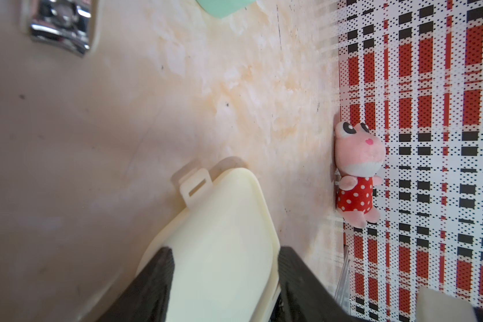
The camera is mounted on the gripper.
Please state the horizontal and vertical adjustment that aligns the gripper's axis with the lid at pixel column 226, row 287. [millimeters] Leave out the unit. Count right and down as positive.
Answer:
1, 53
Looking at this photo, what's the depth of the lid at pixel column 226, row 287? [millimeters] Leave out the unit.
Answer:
134
